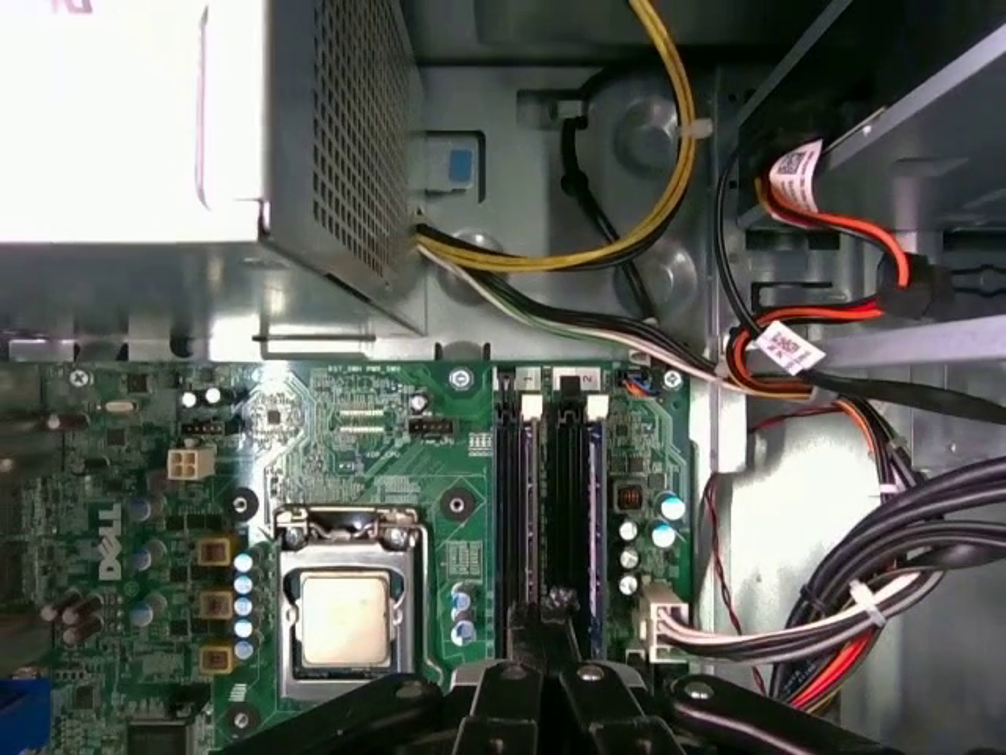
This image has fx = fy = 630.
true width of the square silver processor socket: 3.1 centimetres
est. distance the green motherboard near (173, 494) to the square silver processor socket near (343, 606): 7.1 centimetres
